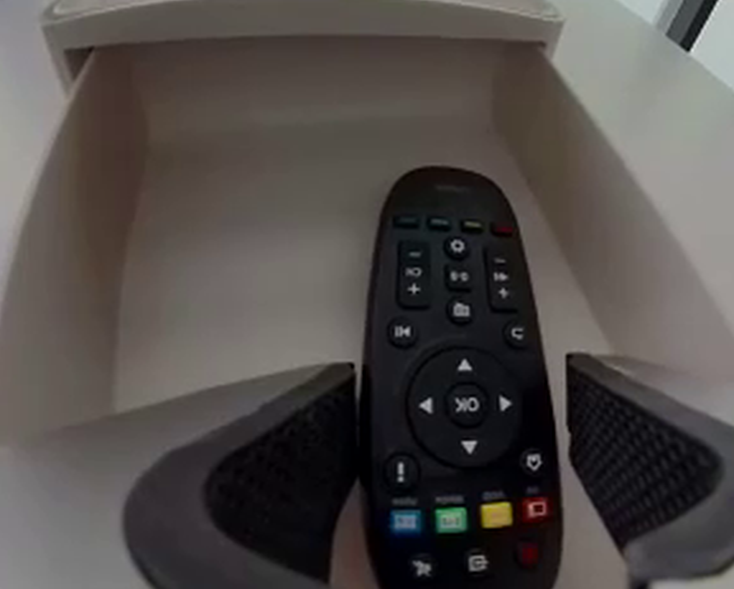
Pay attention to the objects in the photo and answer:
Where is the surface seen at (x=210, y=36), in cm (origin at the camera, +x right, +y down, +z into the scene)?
(-5.2, -7.4, 10.0)

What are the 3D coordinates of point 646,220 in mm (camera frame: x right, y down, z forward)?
(94, -21, 107)

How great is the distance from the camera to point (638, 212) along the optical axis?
10.8 centimetres

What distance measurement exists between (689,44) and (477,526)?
1.34 meters

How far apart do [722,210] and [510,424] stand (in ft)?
0.69

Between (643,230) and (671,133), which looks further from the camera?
(671,133)

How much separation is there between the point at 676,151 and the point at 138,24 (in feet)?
1.01

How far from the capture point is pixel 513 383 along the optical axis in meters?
0.11

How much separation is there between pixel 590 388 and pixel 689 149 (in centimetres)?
23.7

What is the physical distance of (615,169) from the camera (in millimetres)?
110

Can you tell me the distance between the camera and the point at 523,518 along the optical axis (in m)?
0.11

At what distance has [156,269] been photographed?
0.14 metres

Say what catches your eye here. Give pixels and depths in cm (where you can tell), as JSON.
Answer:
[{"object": "open container", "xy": [131, 243], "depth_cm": 14.4}, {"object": "remote", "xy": [457, 319]}]

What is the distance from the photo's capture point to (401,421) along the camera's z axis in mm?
115

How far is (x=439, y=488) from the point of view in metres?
0.11

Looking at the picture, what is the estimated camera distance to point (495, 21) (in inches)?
4.22
